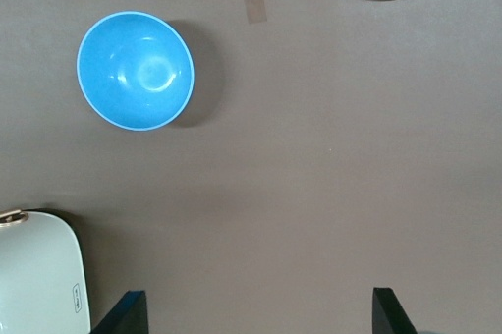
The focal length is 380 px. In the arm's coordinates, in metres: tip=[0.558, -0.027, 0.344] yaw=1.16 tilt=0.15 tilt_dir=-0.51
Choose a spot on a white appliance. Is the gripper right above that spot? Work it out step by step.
White appliance: pixel (24, 291)
Spot straight below the gripper: (282, 136)
Error right in the image ≈ -0.288 m
Error up in the image ≈ -0.144 m
Image right, in the arm's axes = (cos(yaw), sin(yaw)) = (cos(1.16), sin(1.16)) = (0.399, 0.917)
Image up, in the arm's axes = (-sin(yaw), cos(yaw)) = (-0.917, 0.399)
Move = error right × image right + error up × image up = -0.288 × (0.399, 0.917) + (-0.144) × (-0.917, 0.399) = (0.017, -0.322) m
Goal = tip + move = (0.558, -0.027) + (0.017, -0.322) = (0.575, -0.349) m
Distance to move = √(0.017² + (-0.322)²) = 0.322 m
Lined up (within 0.02 m)? 0.322 ≥ 0.02, so no
